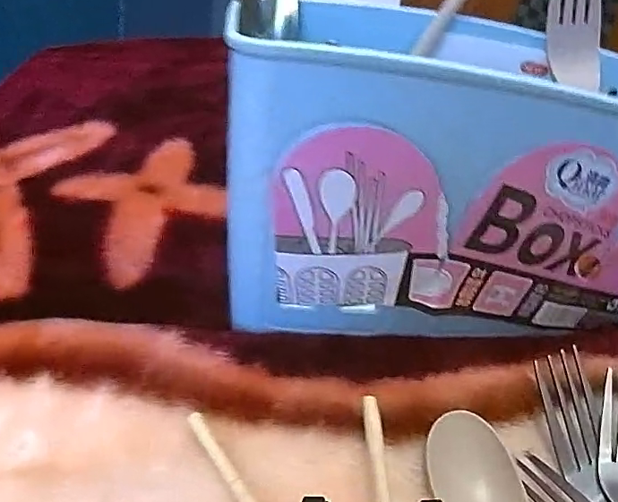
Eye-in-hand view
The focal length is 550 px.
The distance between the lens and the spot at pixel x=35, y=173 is 27.0 cm.
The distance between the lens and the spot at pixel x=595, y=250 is 18.4 cm.
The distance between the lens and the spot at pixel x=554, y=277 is 19.2 cm.
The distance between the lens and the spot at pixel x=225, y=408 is 16.8 cm.
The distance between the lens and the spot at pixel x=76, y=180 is 26.6 cm.
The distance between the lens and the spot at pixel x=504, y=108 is 14.7 cm.
